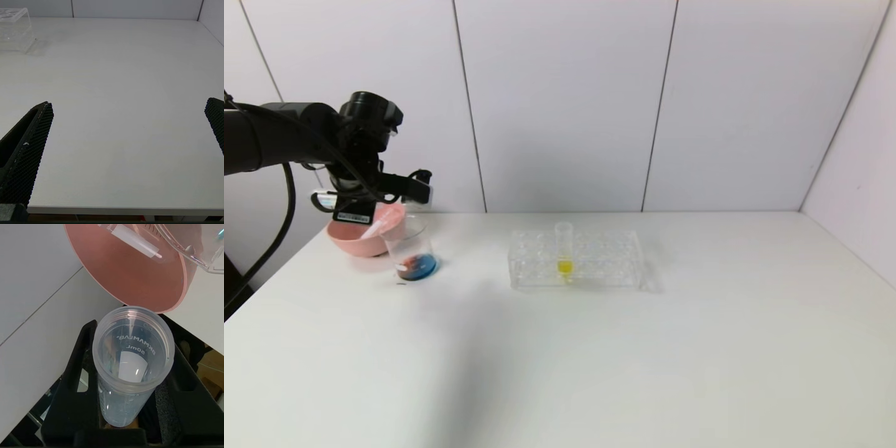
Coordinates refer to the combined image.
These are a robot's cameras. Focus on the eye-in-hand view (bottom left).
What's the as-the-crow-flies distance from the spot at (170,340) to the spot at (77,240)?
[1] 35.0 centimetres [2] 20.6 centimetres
[2]
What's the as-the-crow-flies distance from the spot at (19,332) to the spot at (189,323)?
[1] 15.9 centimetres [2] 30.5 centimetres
[2]
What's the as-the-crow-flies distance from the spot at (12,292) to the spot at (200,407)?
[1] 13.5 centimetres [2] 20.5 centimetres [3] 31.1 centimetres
[3]
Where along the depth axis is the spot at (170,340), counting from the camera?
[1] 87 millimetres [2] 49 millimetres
[1]
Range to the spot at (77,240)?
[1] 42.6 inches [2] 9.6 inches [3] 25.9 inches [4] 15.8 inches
[2]
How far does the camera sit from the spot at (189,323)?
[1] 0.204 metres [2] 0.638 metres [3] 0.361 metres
[3]
